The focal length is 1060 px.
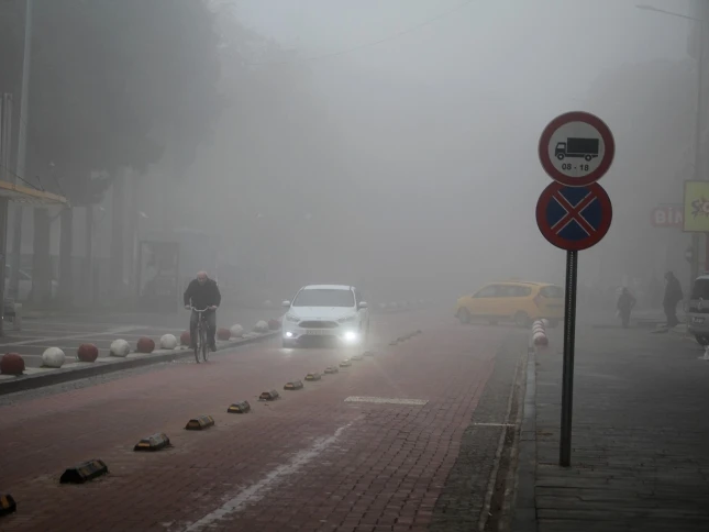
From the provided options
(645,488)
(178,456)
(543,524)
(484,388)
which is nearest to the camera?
(543,524)

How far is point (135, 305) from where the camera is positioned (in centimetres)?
4330

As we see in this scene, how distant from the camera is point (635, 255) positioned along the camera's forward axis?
7662 centimetres

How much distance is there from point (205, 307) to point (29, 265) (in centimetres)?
3475

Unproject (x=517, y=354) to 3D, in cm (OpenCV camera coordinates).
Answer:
(380, 207, 2475)

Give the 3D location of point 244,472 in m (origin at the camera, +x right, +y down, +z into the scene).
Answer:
(-0.88, 1.64, 8.40)

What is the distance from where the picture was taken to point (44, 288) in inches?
1576

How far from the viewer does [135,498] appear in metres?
7.29

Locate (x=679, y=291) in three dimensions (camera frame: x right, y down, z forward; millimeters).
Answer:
(11269, 895, 36731)

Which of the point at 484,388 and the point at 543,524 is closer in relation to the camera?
the point at 543,524

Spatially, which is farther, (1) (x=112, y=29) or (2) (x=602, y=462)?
(1) (x=112, y=29)

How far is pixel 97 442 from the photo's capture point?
32.3 ft

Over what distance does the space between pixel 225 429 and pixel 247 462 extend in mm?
2017

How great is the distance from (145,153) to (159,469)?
34309mm

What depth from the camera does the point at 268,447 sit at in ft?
31.7

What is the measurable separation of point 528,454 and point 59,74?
1260 inches

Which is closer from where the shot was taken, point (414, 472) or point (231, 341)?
point (414, 472)

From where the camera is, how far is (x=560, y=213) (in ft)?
27.7

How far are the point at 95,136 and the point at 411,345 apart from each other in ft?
59.9

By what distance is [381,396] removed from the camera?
47.2ft

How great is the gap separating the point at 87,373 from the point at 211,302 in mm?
4158

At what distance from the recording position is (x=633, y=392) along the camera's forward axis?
15.0 meters

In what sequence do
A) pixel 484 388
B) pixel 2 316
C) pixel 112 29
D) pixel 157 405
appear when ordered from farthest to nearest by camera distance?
pixel 112 29 → pixel 2 316 → pixel 484 388 → pixel 157 405
